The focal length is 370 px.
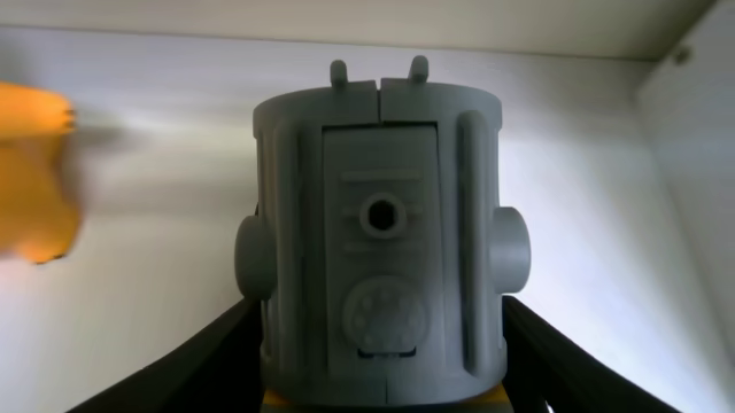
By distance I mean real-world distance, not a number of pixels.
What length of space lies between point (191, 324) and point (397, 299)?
10.0cm

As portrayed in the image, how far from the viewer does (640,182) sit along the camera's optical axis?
0.16 meters

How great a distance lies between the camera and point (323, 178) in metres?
0.07

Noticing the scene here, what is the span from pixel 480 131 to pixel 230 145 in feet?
0.42

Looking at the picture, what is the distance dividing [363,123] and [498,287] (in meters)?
0.04

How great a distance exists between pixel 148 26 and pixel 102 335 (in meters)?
0.16

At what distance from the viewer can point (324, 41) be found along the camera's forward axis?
198 millimetres

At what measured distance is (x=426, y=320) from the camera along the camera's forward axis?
62 mm

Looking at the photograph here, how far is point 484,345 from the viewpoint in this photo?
63mm

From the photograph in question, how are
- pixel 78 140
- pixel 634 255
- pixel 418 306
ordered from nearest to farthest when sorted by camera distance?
pixel 418 306 → pixel 634 255 → pixel 78 140

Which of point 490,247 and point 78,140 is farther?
point 78,140

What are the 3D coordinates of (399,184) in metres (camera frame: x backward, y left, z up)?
(-0.064, -0.007, 0.004)

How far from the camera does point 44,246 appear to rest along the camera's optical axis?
5.49 inches

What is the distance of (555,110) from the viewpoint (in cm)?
17.8

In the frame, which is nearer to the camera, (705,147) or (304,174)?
(304,174)

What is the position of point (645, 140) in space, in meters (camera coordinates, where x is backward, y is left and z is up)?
(-0.170, -0.132, 0.031)

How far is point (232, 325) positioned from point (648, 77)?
8.86 inches

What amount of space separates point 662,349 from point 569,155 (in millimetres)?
83

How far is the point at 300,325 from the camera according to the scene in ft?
0.21

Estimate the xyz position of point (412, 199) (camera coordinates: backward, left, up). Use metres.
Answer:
(-0.063, -0.009, 0.001)

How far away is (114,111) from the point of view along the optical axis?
17.5cm

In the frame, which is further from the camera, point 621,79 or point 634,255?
point 621,79

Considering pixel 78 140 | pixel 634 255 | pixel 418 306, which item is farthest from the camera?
pixel 78 140
